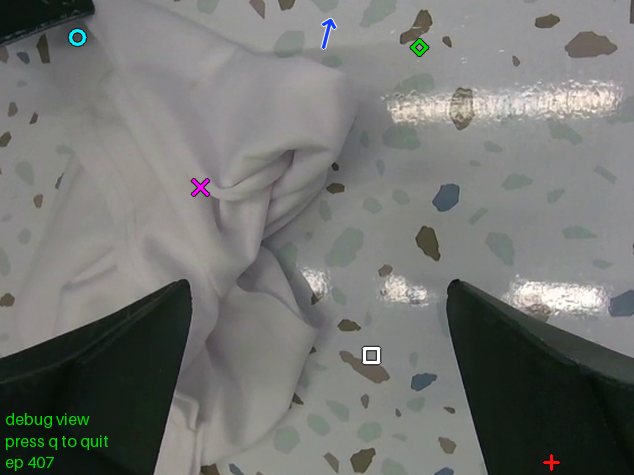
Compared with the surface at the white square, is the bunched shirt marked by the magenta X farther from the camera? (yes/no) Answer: no
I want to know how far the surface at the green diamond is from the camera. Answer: 22.5 centimeters.
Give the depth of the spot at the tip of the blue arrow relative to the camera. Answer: The spot at the tip of the blue arrow sits about 23.7 centimeters away.
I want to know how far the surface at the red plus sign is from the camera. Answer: About 8.2 centimeters from the camera.
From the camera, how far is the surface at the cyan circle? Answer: The camera is 28.9 centimeters from the surface at the cyan circle.
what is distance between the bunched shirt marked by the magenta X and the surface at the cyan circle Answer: 16.1 centimeters
